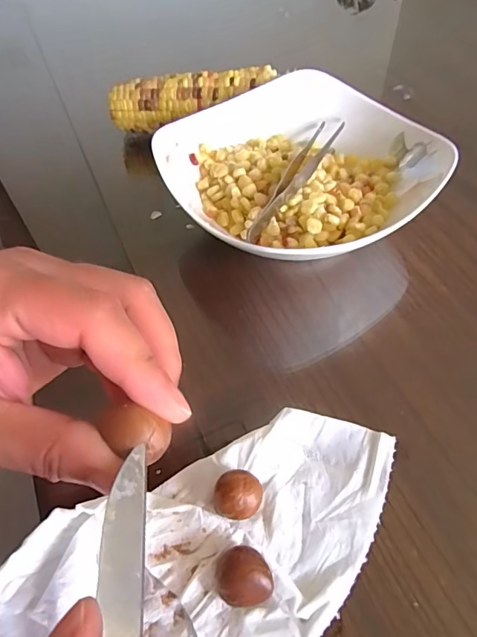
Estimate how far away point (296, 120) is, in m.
0.302
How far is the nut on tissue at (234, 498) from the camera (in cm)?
22.4
